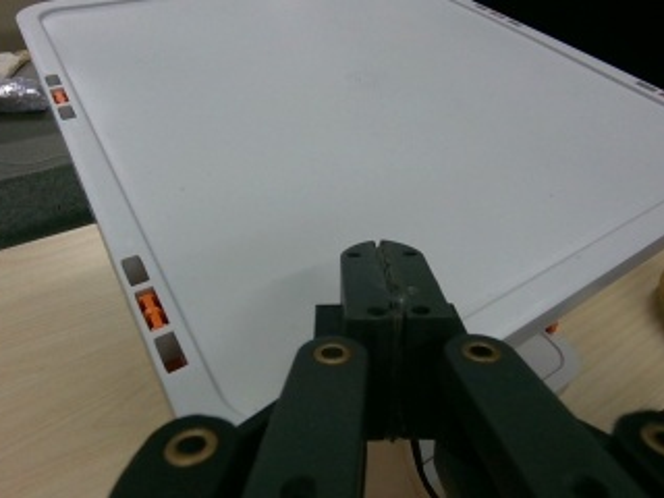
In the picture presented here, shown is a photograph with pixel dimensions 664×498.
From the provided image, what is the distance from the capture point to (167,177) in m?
0.14

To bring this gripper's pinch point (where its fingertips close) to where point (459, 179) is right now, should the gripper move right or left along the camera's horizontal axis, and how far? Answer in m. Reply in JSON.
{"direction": "right", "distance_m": 0.031}

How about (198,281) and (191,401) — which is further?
(198,281)

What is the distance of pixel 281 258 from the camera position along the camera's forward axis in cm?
11.0

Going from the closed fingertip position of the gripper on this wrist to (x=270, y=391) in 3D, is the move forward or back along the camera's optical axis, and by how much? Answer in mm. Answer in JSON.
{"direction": "back", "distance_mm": 30}

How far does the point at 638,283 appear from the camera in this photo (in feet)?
1.17

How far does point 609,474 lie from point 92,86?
0.20 m

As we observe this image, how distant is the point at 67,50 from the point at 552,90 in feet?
0.71

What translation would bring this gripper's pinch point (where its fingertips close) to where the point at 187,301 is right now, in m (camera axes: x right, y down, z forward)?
(-0.048, 0.006, 0.000)

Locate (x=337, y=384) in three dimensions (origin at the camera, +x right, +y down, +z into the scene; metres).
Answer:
(0.001, 0.019, 0.063)

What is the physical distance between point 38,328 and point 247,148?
0.23 m

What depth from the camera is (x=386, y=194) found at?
13.9 cm

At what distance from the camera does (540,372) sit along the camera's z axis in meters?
0.28

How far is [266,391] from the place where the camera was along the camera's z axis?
8.3 centimetres

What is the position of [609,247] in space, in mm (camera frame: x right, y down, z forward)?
(74, 0, 119)

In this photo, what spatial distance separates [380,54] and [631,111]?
0.12m

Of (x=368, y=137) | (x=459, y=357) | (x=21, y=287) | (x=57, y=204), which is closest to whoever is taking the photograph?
(x=459, y=357)

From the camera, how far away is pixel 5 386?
0.871ft

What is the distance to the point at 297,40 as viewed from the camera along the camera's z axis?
0.22 meters

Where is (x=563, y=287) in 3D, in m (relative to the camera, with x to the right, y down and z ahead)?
(0.052, 0.009, 0.100)

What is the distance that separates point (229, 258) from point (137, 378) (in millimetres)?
193

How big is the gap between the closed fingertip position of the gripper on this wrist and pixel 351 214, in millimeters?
23

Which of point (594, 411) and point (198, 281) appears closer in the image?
point (198, 281)

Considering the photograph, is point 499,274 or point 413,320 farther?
point 499,274

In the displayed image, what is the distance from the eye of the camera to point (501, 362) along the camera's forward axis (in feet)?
0.22

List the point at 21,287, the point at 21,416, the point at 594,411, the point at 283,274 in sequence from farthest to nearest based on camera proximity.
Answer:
the point at 21,287, the point at 594,411, the point at 21,416, the point at 283,274

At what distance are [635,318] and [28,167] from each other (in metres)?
1.60
